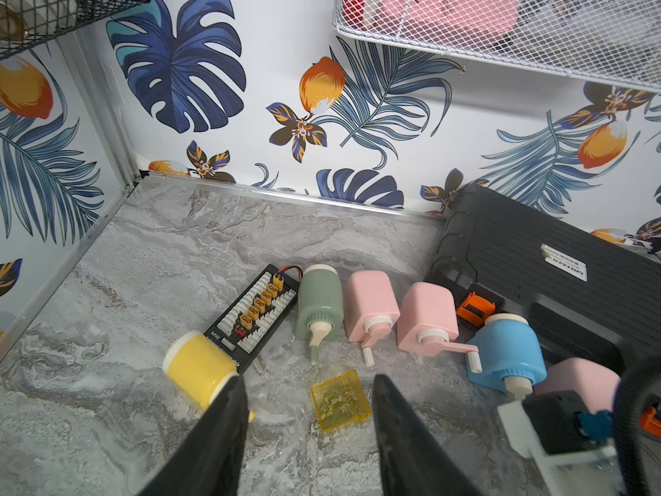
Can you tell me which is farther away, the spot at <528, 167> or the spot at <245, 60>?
The spot at <528, 167>
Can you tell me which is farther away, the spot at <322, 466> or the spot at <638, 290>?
The spot at <638, 290>
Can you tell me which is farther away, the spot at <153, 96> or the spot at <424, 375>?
The spot at <153, 96>
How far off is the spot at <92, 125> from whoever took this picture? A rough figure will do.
45 cm
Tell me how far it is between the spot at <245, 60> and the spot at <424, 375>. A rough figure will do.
52 cm
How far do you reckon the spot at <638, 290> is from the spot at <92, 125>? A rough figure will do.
92 cm
